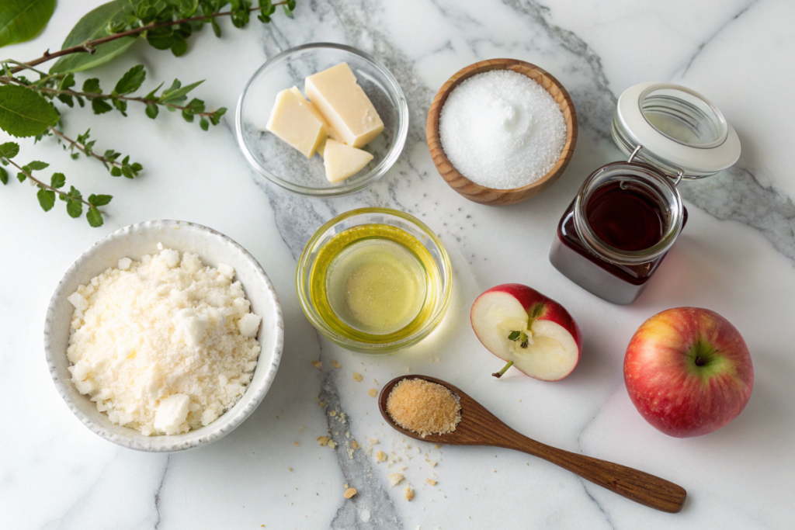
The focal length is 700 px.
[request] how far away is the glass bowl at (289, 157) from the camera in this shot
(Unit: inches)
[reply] Around 17 in.
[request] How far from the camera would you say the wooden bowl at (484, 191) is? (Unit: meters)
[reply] The depth is 0.40 m.
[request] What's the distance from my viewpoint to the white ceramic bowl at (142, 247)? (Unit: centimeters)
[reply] Its depth is about 40 cm.
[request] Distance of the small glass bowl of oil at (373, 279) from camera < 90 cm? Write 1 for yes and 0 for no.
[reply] 1
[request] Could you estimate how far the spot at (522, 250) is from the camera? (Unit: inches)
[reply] Close to 17 in.
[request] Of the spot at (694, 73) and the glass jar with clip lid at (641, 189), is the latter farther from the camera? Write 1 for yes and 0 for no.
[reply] 0
